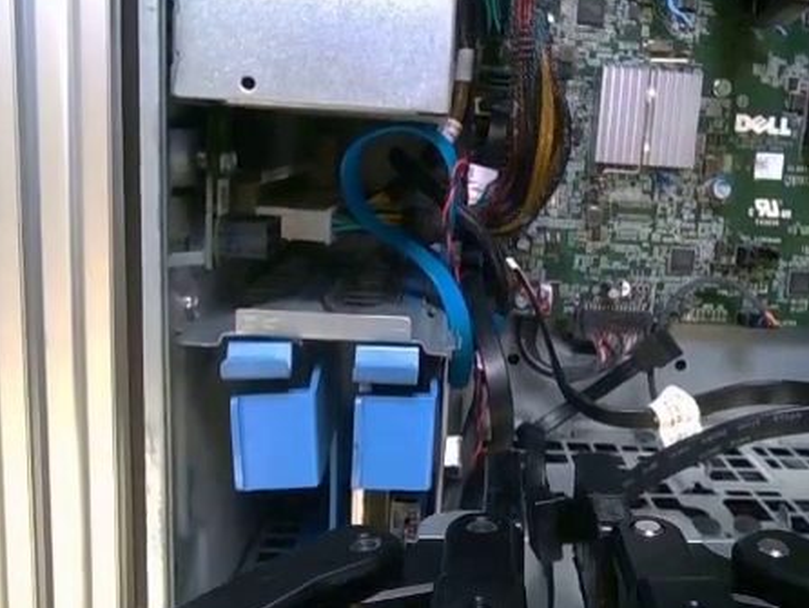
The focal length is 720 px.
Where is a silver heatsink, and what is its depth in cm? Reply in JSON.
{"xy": [650, 117], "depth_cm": 30.6}
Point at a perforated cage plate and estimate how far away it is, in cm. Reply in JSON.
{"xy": [728, 480], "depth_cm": 31.1}
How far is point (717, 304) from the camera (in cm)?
33.0
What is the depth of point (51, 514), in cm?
33.7
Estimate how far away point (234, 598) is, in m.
0.096
